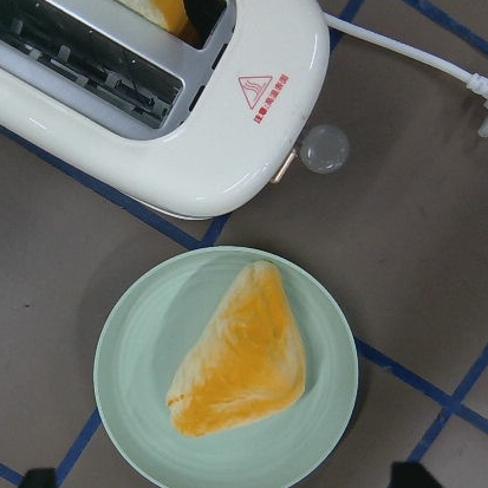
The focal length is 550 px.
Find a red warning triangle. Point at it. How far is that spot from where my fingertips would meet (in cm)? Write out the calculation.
Where the fingertips would meet: pixel (221, 480), depth ≈ 16.0 cm
Red warning triangle: pixel (254, 86), depth ≈ 25.5 cm
Ahead = object depth - fingertip depth = 25.5 - 16.0 = 9.5 cm
Right of the fingertips ≈ 2.2 cm
Down from the fingertips ≈ -14.8 cm
Distance = sqrt(ahead^2 + right^2 + down^2) = sqrt(9.5^2 + 2.2^2 + (-14.8)^2) = 17.7 cm
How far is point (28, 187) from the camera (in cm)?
41.6
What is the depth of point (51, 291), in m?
0.426
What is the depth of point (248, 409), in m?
0.404
